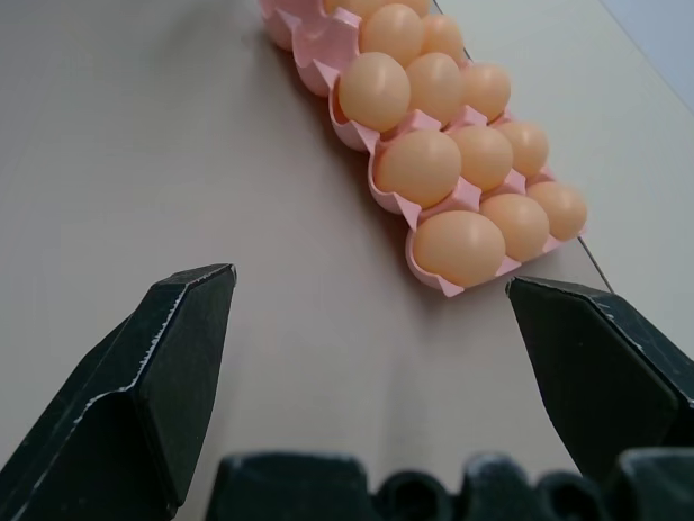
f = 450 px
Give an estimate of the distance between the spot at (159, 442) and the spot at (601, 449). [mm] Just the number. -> 68
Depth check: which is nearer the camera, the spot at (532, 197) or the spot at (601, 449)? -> spot at (601, 449)
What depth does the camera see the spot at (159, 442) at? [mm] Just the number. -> 61
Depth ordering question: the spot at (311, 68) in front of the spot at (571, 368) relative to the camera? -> no
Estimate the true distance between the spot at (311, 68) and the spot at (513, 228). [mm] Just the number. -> 143
